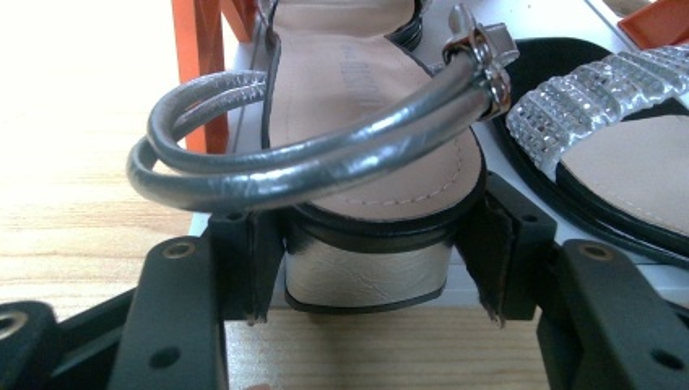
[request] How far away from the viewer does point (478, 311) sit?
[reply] approximately 4.8 inches
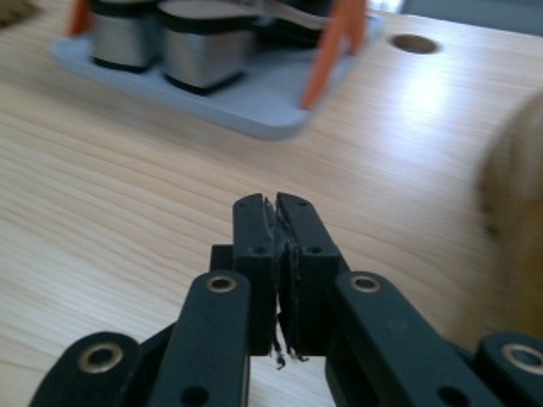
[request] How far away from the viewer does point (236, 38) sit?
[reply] approximately 10.5 inches
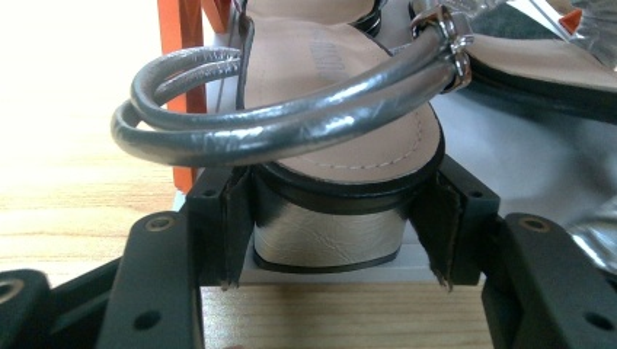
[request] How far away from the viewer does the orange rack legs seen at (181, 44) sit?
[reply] approximately 3.8 inches
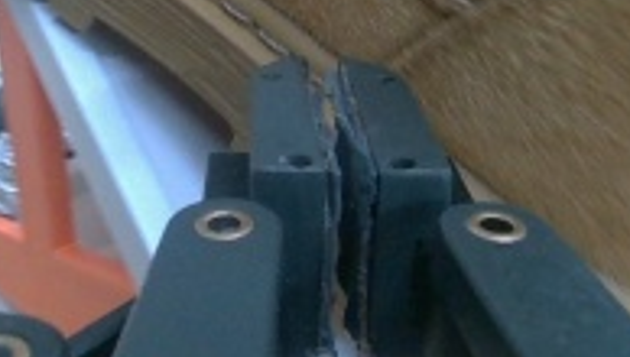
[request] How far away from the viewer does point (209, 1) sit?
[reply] approximately 5.4 inches
